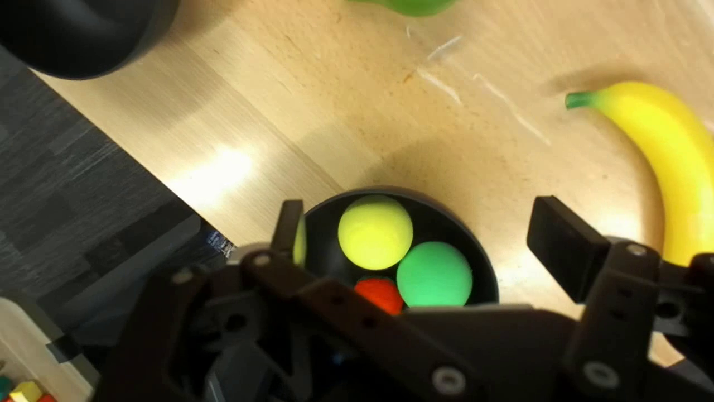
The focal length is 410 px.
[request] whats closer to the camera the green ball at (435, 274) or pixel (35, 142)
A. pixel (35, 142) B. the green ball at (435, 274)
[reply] B
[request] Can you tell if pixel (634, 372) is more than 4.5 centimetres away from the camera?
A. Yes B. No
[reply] A
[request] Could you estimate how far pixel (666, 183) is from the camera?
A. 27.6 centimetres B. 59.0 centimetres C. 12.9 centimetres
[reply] A
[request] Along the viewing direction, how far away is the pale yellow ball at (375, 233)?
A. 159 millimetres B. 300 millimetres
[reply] B
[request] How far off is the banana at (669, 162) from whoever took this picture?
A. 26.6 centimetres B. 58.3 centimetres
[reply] A
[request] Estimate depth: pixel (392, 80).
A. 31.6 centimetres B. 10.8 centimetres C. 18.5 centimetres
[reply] A
